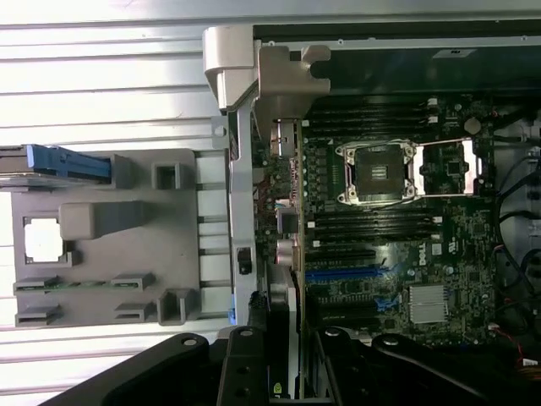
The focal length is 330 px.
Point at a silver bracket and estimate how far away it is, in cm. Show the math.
Pixel: (288, 88)
Opposite edges: (259, 93), (328, 93)
Span in the image = 328 - 259 = 69 px
Real span: about 2.6 cm
Distance = focal length * real span / span in the image = 330 * 2.6 / 69 = 12.4 cm
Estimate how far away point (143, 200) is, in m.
0.40
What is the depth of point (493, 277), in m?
0.40
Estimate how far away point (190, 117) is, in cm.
40.4
